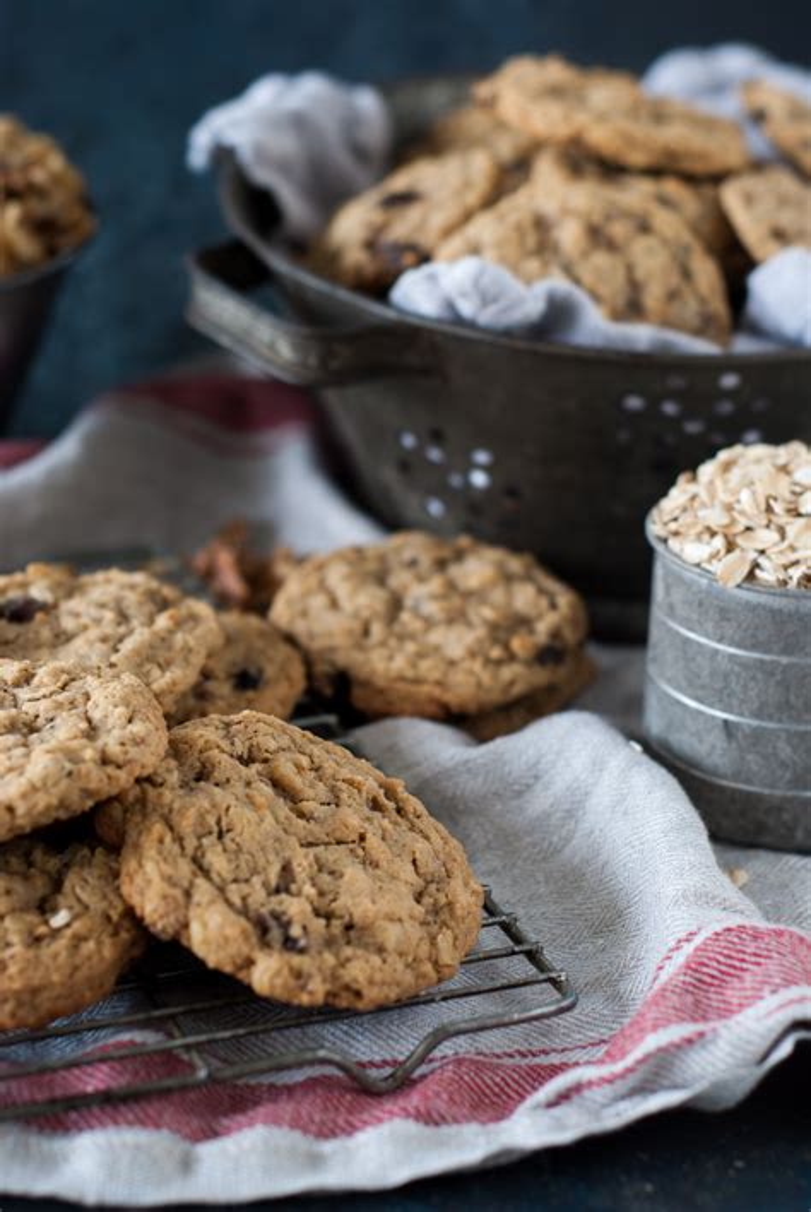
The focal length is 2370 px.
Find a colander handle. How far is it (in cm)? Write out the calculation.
Position in the image: (284, 334)
Endpoints: (190, 285), (425, 368)
Span in pixels = √((425 − 190)² + (368 − 285)²) = 249 px
Real span ≈ 8.5 cm
Depth = focal length × real span ÷ span in pixels = 2370 × 8.5 ÷ 249 = 80.9 cm
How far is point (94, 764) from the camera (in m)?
0.623
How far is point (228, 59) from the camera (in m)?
1.093
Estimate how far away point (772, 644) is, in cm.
70.1
